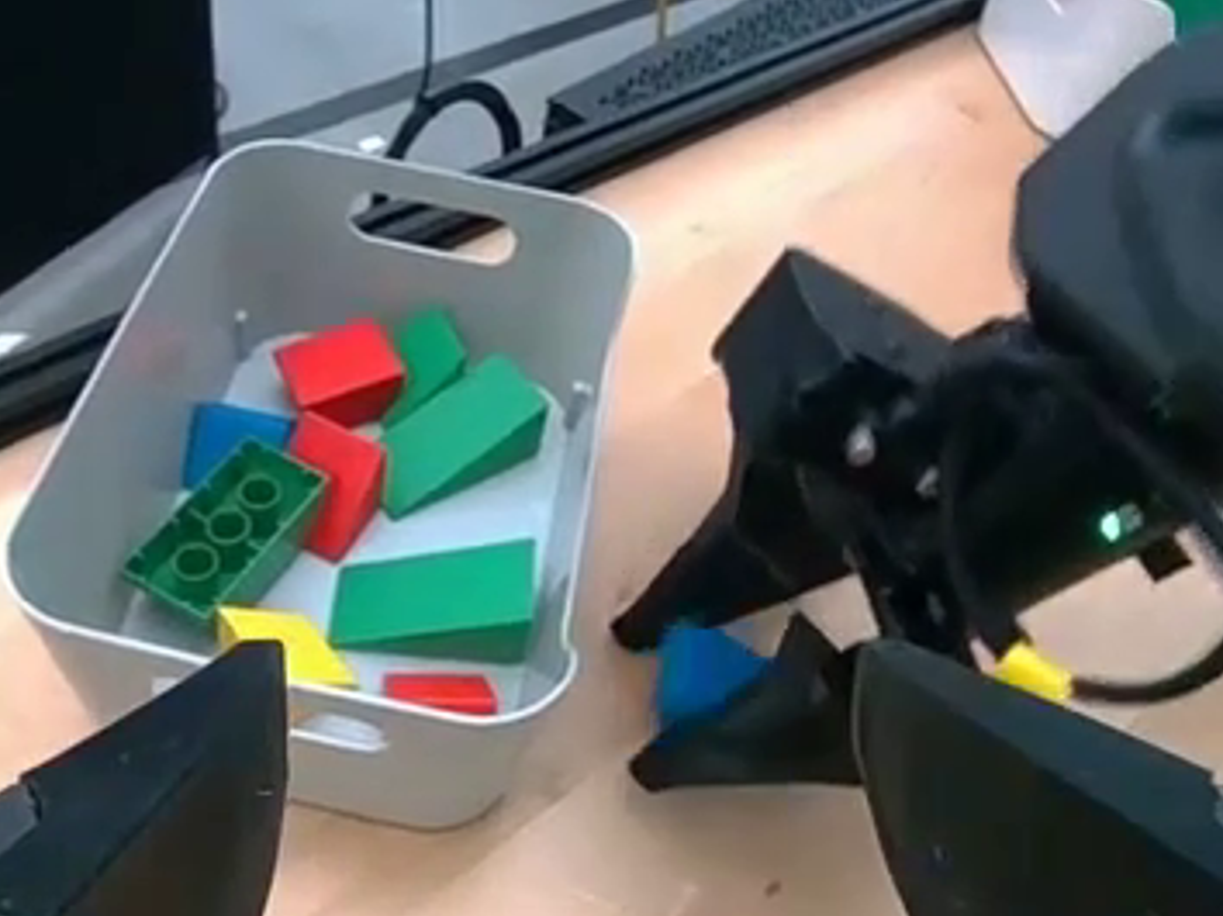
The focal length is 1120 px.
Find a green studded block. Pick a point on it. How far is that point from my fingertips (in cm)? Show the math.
Where the fingertips would meet: pixel (569, 712), depth ≈ 11.0 cm
Green studded block: pixel (215, 558), depth ≈ 34.1 cm
Ahead = object depth - fingertip depth = 34.1 - 11.0 = 23.1 cm
Right of the fingertips ≈ -8.6 cm
Down from the fingertips ≈ -0.6 cm
Distance = sqrt(ahead^2 + right^2 + down^2) = sqrt(23.1^2 + (-8.6)^2 + (-0.6)^2) = 24.7 cm
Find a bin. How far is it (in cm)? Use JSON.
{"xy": [267, 274], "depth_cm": 39.9}
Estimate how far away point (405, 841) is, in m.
0.314
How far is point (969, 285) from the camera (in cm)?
49.2
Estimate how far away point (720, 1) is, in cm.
239.3
